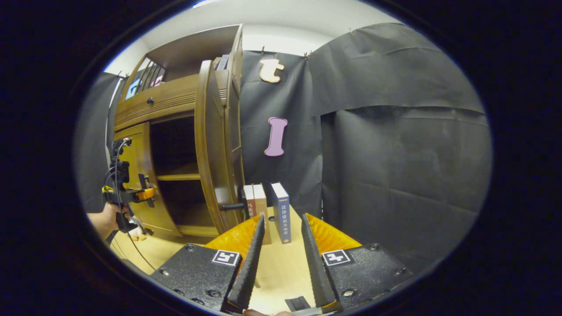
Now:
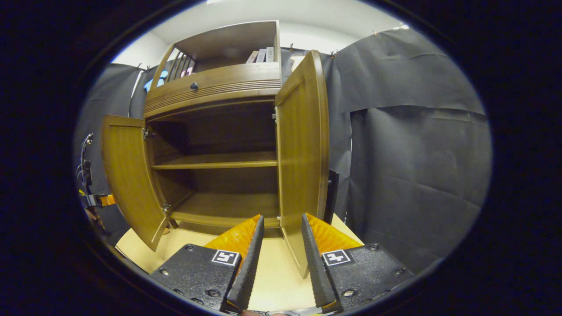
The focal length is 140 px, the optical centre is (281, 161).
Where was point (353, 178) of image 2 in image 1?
[325, 183]
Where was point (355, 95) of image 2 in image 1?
[325, 98]
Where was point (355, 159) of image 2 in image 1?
[326, 163]
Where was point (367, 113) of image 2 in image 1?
[336, 115]
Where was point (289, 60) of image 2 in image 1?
[258, 64]
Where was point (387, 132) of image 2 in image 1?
[358, 135]
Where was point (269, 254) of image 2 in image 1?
hidden
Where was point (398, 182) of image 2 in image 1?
[370, 188]
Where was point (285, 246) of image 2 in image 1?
hidden
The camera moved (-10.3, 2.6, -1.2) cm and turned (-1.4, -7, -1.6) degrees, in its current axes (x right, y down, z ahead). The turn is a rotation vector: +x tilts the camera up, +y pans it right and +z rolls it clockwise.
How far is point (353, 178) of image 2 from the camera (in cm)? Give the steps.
In image 1: (325, 183)
Lens distortion: too large to triangulate
Estimated depth ≈ 90.3 cm
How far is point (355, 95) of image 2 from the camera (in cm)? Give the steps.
In image 1: (325, 98)
Lens distortion: too large to triangulate
Estimated depth ≈ 71.3 cm
